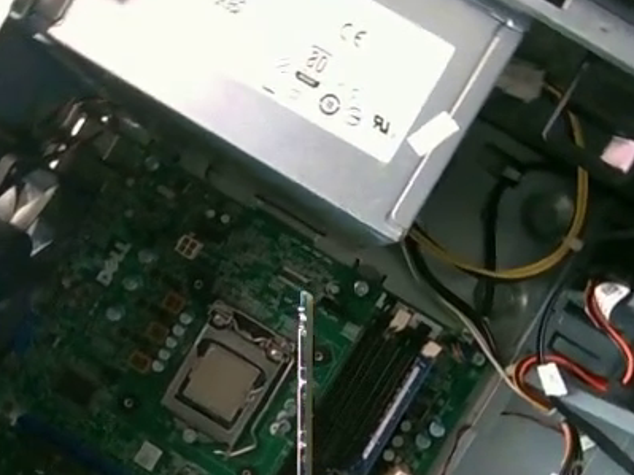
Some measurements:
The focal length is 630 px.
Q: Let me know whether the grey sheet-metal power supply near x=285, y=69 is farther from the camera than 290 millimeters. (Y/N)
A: N
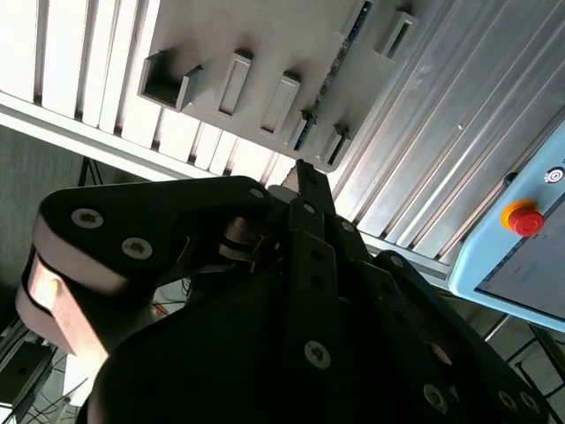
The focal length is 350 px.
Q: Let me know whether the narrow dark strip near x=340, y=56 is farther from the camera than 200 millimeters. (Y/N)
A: Y
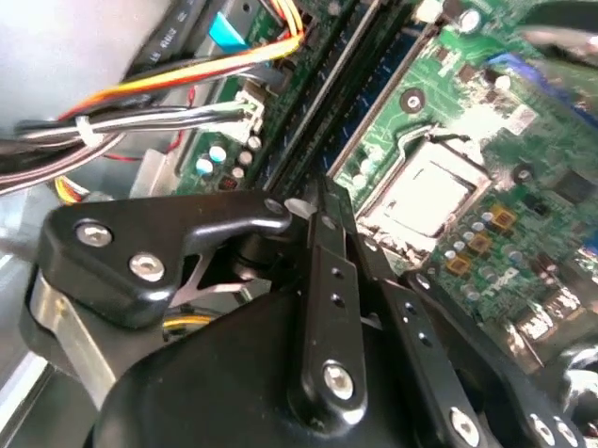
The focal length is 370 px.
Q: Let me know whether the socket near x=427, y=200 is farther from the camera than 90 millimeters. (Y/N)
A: Y
